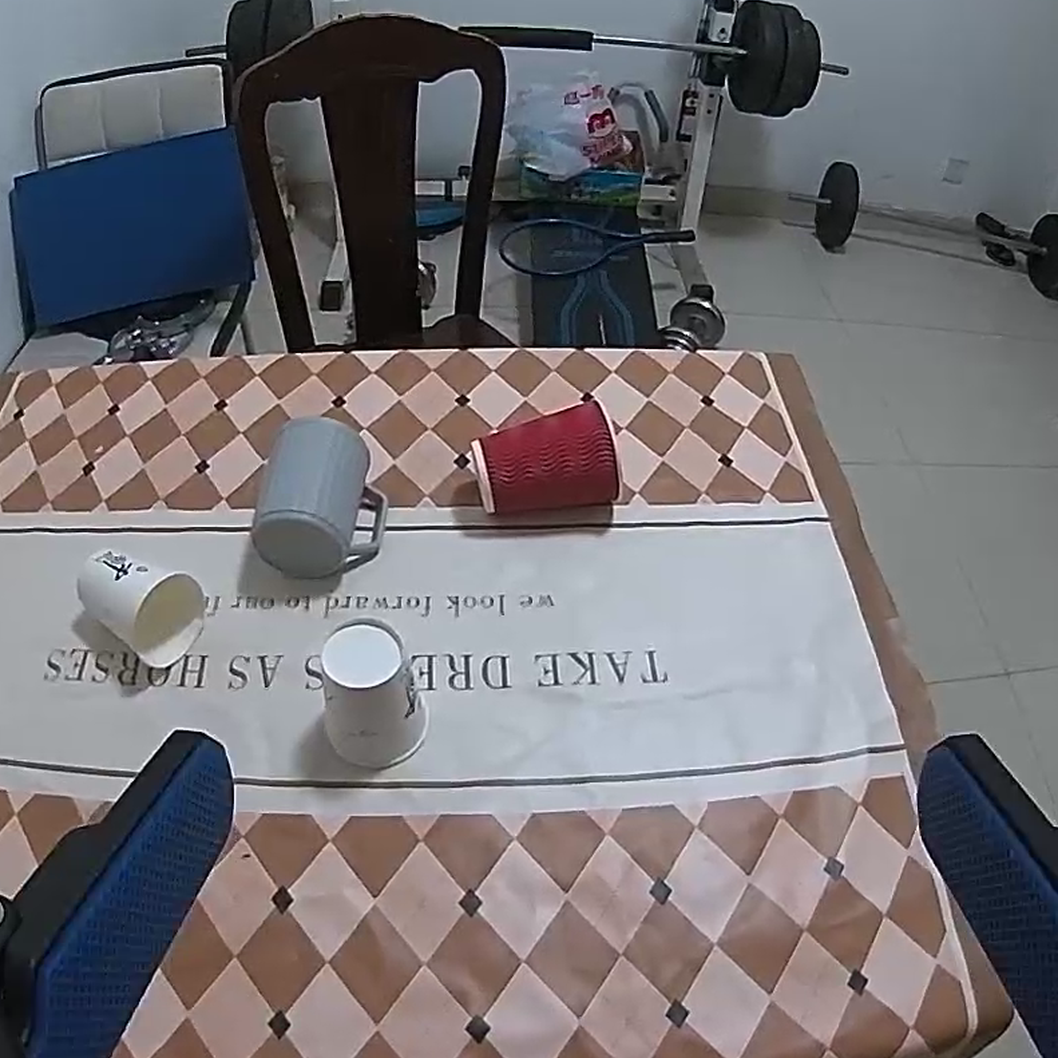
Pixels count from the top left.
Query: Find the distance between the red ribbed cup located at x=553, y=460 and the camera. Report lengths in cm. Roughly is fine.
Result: 64 centimeters
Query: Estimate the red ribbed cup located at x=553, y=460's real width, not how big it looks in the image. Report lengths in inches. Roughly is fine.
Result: 3 inches
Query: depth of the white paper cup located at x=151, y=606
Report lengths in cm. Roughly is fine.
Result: 52 centimeters
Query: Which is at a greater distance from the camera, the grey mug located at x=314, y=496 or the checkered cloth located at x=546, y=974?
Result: the grey mug
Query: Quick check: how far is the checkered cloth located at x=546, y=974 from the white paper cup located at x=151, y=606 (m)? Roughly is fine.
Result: 0.36 meters
